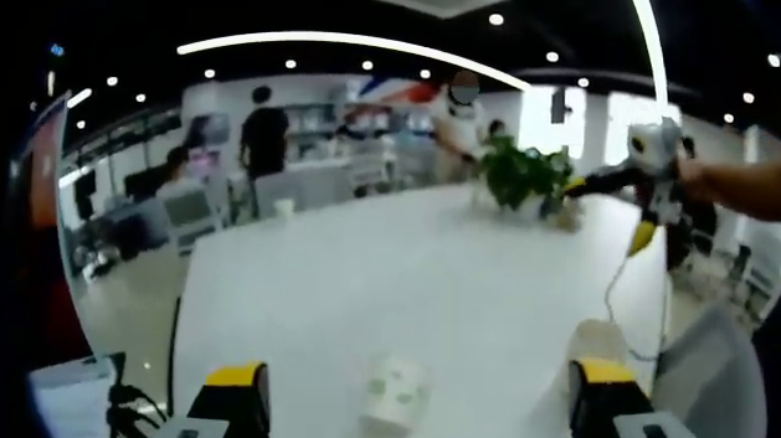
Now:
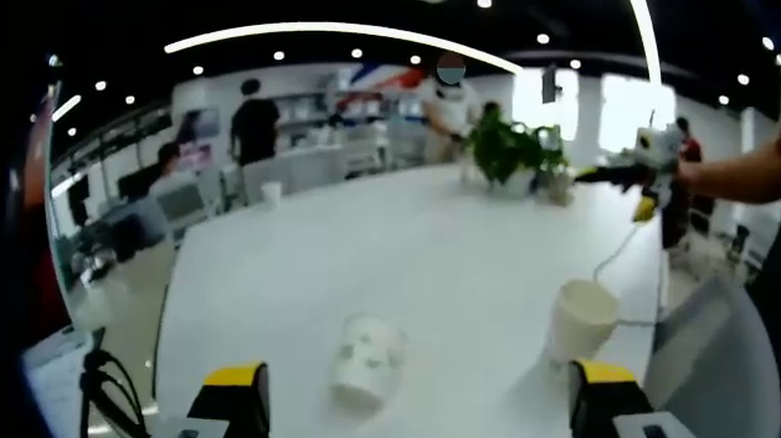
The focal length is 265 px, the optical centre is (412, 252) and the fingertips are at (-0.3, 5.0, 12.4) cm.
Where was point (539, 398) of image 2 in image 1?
[551, 425]
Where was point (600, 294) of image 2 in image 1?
[607, 322]
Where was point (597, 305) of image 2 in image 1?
[605, 334]
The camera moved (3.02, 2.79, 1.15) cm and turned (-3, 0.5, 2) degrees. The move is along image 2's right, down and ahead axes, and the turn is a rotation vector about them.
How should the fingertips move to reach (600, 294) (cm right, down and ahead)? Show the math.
Same point in image 1: (607, 322)
Lens distortion: too large to triangulate
Estimated depth ≈ 23.4 cm
Right of the camera ≈ 20.5 cm
Down from the camera ≈ 4.6 cm
From the fingertips = (right, down, depth) − fingertips = (20.5, 4.6, 23.4) − (-0.3, 5.0, 12.4) = (20.8, -0.4, 11.0) cm
Is that point where the fingertips would close? no
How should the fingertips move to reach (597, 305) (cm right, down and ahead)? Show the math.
Same point in image 1: (605, 334)
Lens distortion: too large to triangulate
Estimated depth ≈ 22.6 cm
Right of the camera ≈ 19.5 cm
Down from the camera ≈ 5.6 cm
From the fingertips = (right, down, depth) − fingertips = (19.5, 5.6, 22.6) − (-0.3, 5.0, 12.4) = (19.8, 0.6, 10.2) cm
Is that point where the fingertips would close? no
